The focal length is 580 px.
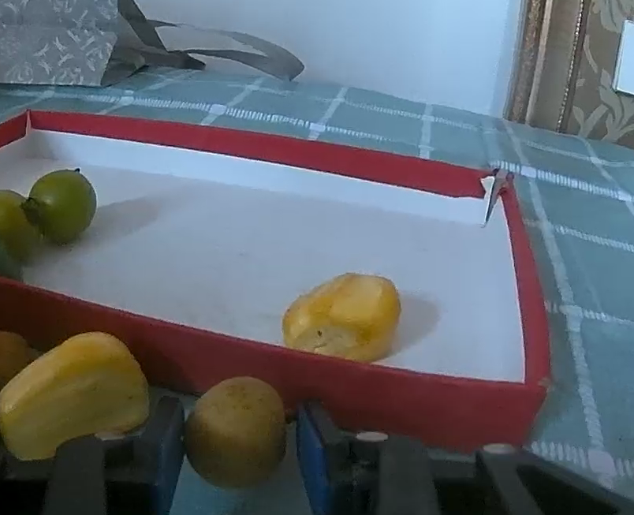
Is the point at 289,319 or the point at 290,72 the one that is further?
the point at 290,72

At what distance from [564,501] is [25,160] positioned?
38.8 cm

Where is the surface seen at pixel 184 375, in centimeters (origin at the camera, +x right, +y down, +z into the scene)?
(-4.5, 4.1, 19.6)

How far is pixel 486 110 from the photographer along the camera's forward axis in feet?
2.59

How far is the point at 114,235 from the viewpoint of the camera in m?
0.29

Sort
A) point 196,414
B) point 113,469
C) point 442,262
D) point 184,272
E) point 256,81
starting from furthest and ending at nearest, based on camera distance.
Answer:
point 256,81
point 442,262
point 184,272
point 196,414
point 113,469

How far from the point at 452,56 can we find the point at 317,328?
2.131 ft

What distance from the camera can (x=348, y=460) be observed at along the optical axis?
101mm

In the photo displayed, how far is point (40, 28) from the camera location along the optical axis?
522 millimetres

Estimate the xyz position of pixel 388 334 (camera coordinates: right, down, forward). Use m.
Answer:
(0.028, 0.030, 0.227)

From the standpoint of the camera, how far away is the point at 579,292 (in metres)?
0.31

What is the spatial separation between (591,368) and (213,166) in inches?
9.83

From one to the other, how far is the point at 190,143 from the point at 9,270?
173 millimetres

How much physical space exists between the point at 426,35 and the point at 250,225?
1.822 ft

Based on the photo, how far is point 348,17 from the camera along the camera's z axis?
30.13 inches

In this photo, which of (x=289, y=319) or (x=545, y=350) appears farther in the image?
(x=289, y=319)

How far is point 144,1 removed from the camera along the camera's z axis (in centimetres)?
79.6

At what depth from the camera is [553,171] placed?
0.49 meters

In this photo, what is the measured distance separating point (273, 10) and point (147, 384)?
69.5 centimetres

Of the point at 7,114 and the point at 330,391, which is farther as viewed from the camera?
the point at 7,114

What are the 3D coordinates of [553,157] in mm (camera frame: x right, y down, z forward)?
(229, -96, 531)

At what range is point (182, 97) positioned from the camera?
1.771ft

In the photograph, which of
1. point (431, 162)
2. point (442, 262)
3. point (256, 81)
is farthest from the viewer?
point (256, 81)
